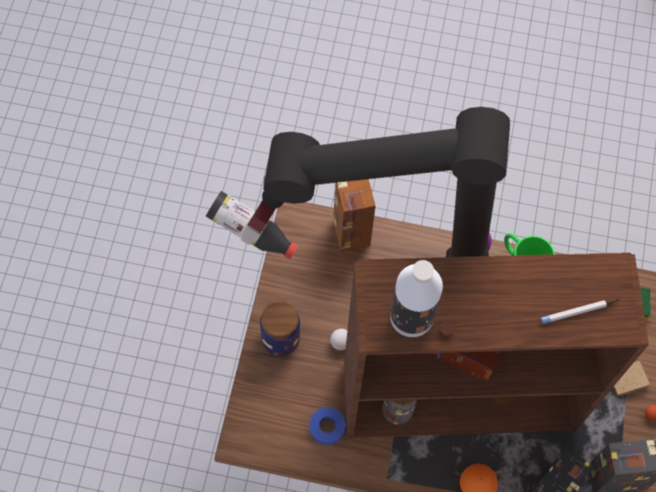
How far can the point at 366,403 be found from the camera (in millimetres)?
2277

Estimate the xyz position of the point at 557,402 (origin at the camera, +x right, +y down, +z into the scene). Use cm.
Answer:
(45.0, 30.7, 228.6)

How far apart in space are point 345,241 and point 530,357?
49.9cm

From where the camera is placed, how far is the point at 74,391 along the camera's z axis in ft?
10.33

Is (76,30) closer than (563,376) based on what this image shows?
No

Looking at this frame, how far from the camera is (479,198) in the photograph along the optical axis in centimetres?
185.7

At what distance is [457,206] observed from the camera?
6.331 feet

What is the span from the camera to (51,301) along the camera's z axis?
10.668 feet

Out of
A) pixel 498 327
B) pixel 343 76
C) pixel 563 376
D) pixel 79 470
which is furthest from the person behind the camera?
pixel 343 76

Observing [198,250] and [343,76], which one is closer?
[198,250]

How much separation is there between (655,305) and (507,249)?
32.3 centimetres

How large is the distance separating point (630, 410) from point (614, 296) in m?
0.55

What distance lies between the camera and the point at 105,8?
364.7 centimetres

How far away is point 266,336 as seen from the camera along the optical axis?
7.355 feet

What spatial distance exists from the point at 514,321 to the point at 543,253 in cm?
58.9

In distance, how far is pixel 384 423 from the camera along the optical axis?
7.421ft

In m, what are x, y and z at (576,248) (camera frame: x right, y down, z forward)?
(0.716, 0.006, 3.349)
